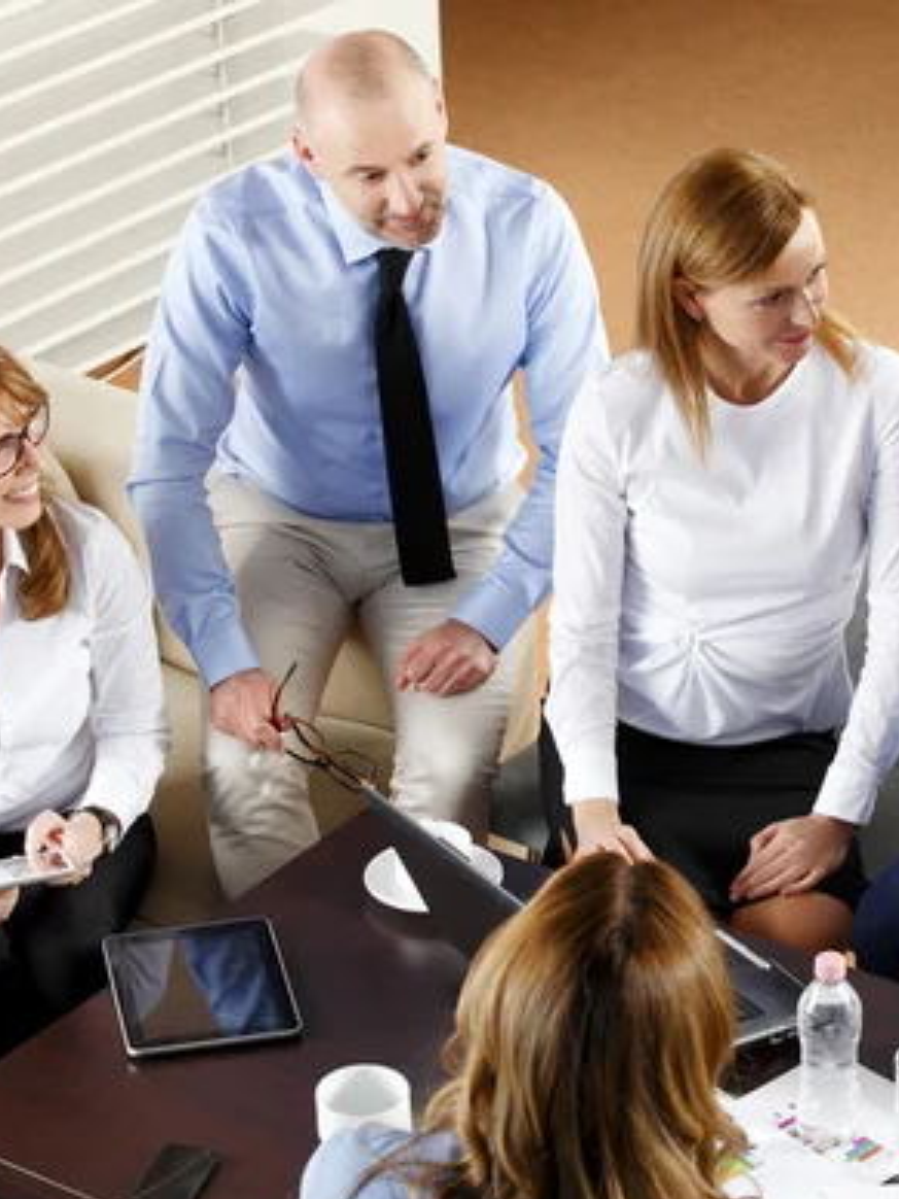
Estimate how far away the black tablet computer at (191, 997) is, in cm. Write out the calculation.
Edges: (113, 998), (288, 975)
Real size: about 18.3 cm
Size in pixels = sqrt((288 - 113)^2 + (998 - 975)^2) = 177 px
Focal length: about 2260 px
Distance = focal length * real size / size in pixels = 2260 * 18.3 / 177 = 233.7 cm
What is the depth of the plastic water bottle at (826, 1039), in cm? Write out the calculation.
Edges: (829, 950), (827, 1152)
Real size: about 19.5 cm
Size in pixels = sqrt((829 - 827)^2 + (1152 - 950)^2) = 202 px
Distance = focal length * real size / size in pixels = 2260 * 19.5 / 202 = 218.2 cm
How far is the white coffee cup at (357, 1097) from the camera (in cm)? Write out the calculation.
Edges: (313, 1101), (411, 1101)
Real size: about 9.2 cm
Size in pixels = 411 - 313 = 98 px
Distance = focal length * real size / size in pixels = 2260 * 9.2 / 98 = 212.2 cm
